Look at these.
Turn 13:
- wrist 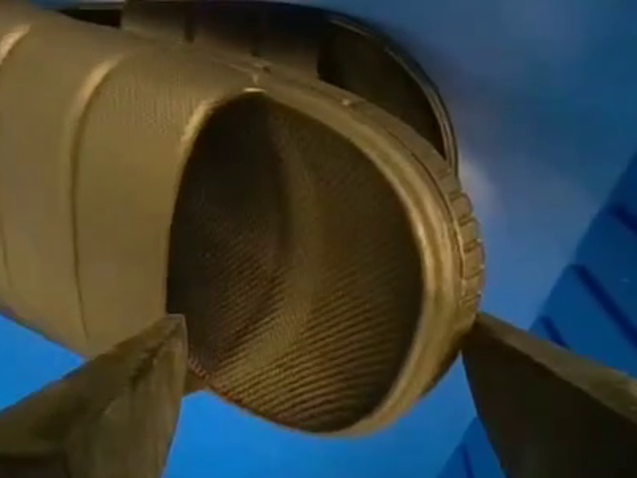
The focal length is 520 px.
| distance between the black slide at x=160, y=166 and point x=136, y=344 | 5.4 cm. |
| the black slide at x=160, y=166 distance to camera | 12.4 cm. |
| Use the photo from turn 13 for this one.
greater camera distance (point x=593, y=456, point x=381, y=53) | Point x=381, y=53. |
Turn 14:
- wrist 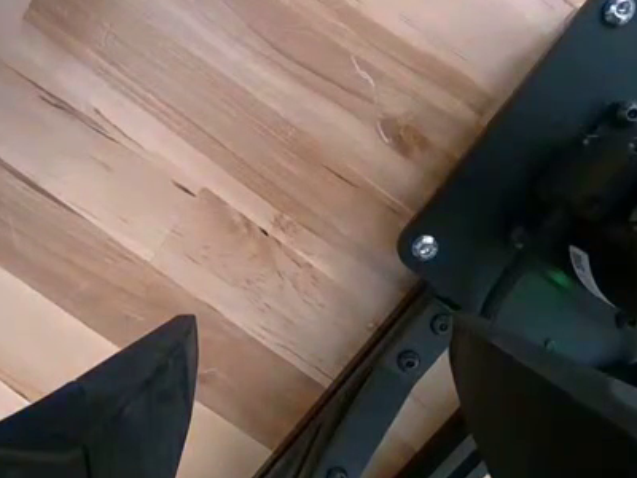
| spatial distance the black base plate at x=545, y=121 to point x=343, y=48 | 8.3 cm. |
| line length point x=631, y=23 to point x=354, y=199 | 11.7 cm. |
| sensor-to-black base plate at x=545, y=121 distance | 19.4 cm. |
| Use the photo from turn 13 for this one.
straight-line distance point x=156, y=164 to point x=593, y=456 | 10.5 cm. |
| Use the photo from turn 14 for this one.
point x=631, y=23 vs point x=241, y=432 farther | Point x=241, y=432. |
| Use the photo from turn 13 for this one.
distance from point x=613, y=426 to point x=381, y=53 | 16.4 cm. |
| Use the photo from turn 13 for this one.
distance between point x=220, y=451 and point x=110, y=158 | 23.7 cm. |
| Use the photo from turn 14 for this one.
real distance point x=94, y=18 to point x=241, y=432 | 20.0 cm. |
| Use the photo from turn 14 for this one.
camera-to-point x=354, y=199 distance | 22.7 cm. |
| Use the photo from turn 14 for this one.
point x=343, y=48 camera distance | 21.4 cm. |
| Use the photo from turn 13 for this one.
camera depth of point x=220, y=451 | 31.2 cm. |
